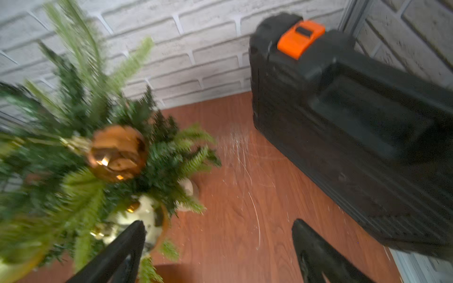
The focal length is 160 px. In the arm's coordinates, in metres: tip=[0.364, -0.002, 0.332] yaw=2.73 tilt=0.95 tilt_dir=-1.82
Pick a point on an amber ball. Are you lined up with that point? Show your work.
Amber ball: at (117, 155)
Where the gripper would land, going straight down: (251, 226)
Error right in the image ≈ -0.101 m
Error up in the image ≈ 0.055 m
Image right, in the arm's axes = (cos(yaw), sin(yaw)) = (cos(2.73), sin(2.73)) = (-0.916, 0.400)
Image up, in the arm's axes = (-sin(yaw), cos(yaw)) = (-0.400, -0.916)
Move = error right × image right + error up × image up = -0.101 × (-0.916, 0.400) + 0.055 × (-0.400, -0.916) = (0.071, -0.091) m
New position = tip + move = (0.364, -0.002) + (0.071, -0.091) = (0.435, -0.093) m
Length of the move = √(0.071² + (-0.091)²) = 0.115 m
Lined up (within 0.02 m)? 0.115 ≥ 0.02, so no
